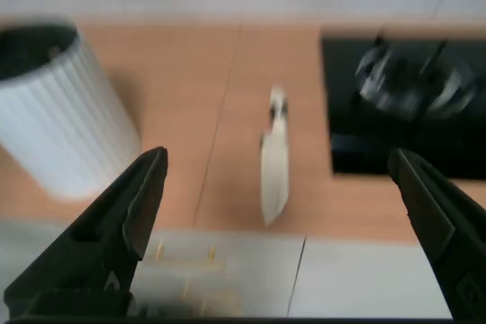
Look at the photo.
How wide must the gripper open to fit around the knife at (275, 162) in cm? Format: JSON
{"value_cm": 4.4}
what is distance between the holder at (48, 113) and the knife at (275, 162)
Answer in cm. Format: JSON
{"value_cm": 30.3}
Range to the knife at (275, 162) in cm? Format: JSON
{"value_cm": 46.8}
